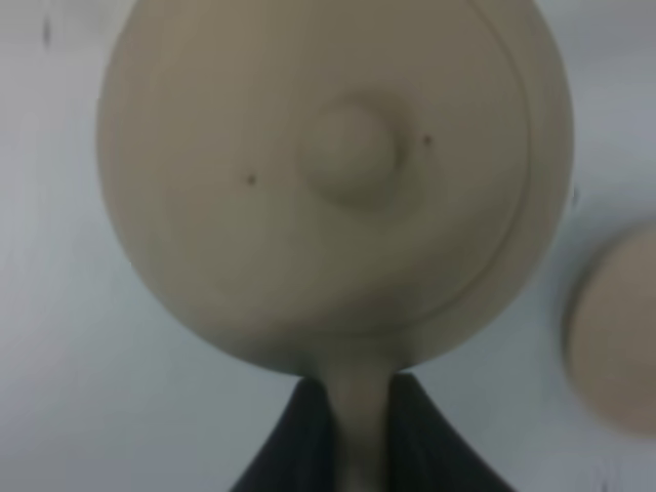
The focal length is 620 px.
Does the point at (84, 363) lie farther from the camera than the point at (497, 456)? No.
Which is nearest the camera out of the point at (632, 246) and the point at (26, 437)? Tell me briefly. That's the point at (26, 437).
Now find how far the point at (26, 437) is from the point at (84, 363). Tell me briefly. About 35 mm apart.
Can you estimate how far the point at (596, 23) is from the point at (549, 280)? Tell me briefly. Straight line: 109 mm.
Length of the straight line joining the point at (539, 359) and the point at (632, 246)? Tell me briefly. Best guess: 65 mm.
